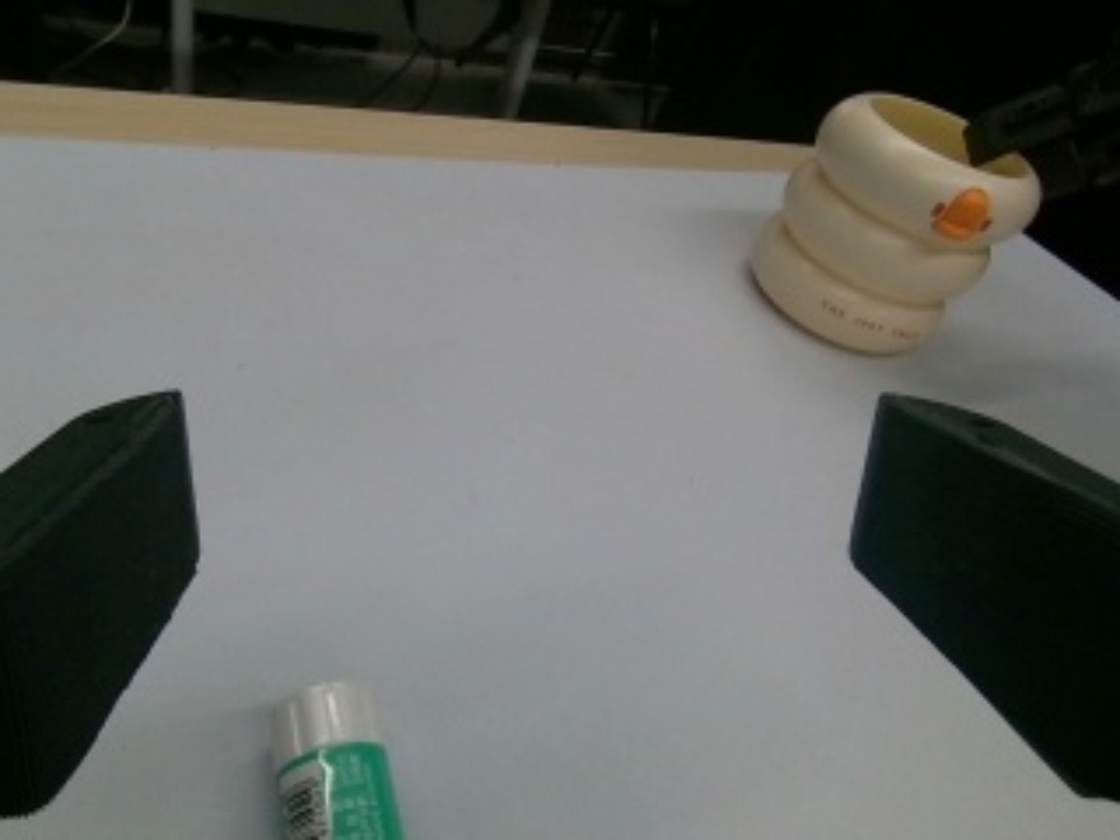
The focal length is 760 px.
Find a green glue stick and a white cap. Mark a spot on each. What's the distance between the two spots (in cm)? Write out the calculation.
Green glue stick: pixel (334, 778), depth ≈ 15.7 cm
White cap: pixel (323, 719), depth ≈ 16.6 cm
Offset across the image ≈ 1.0 cm
Depth offset = 16.6 − 15.7 = 0.9 cm
Total distance = √(offset across the image² + depth offset²) = √(1.0² + 0.9²) = 1.3 cm
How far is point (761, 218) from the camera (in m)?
0.477
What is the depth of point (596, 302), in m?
0.358
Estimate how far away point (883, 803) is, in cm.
21.4
